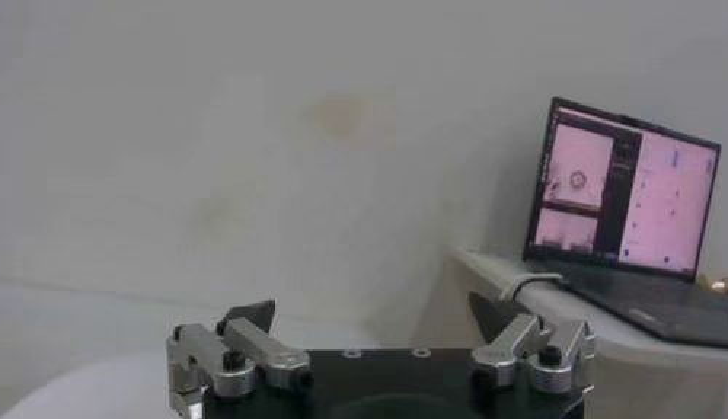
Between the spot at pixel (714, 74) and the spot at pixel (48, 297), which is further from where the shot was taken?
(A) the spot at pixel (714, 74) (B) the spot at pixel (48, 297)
A
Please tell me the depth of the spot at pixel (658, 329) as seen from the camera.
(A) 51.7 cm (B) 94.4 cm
A
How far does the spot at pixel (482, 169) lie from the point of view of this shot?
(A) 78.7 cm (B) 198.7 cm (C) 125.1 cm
A
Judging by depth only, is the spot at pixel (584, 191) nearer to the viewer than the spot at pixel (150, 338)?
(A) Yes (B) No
B
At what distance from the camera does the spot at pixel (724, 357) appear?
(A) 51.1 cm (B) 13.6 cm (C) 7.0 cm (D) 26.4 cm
A
